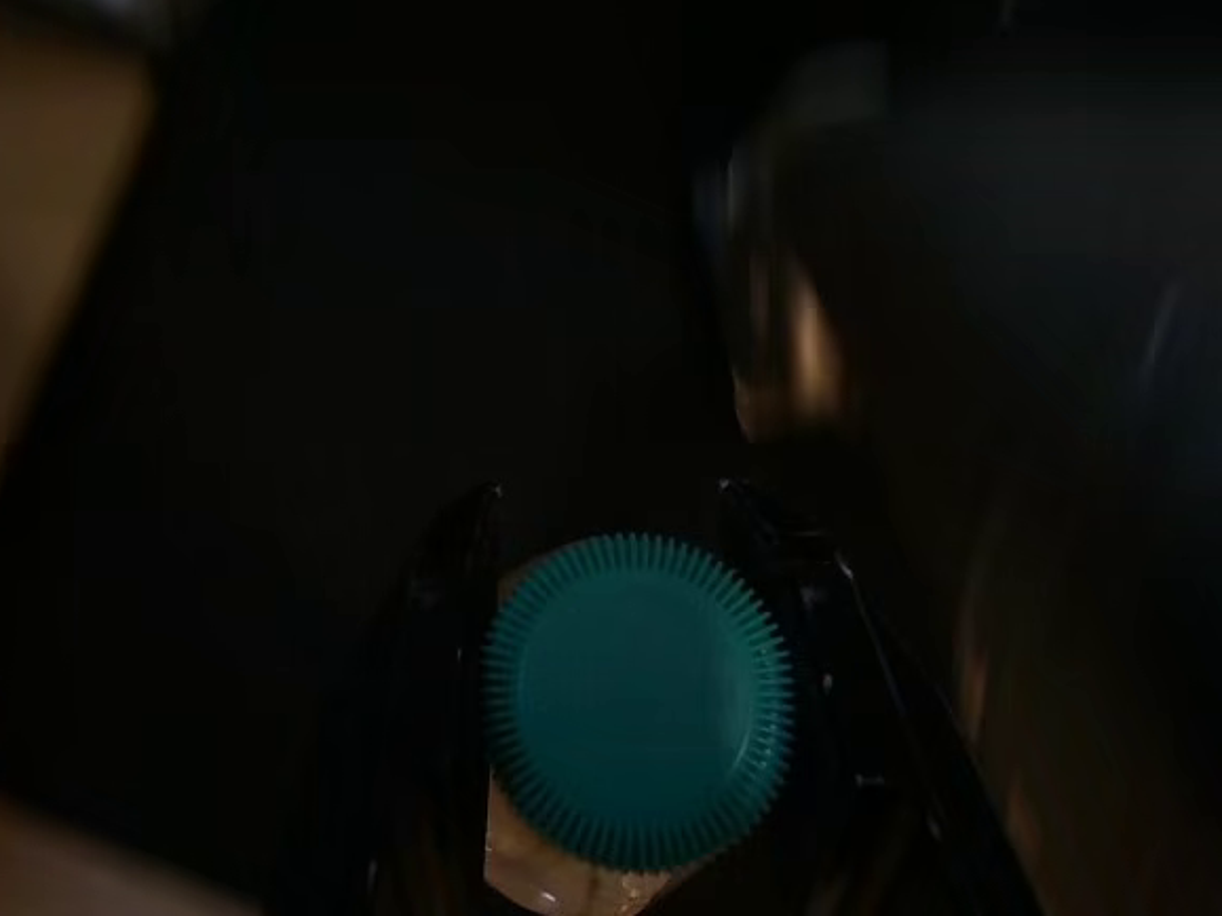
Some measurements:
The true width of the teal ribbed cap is 2.7 cm.
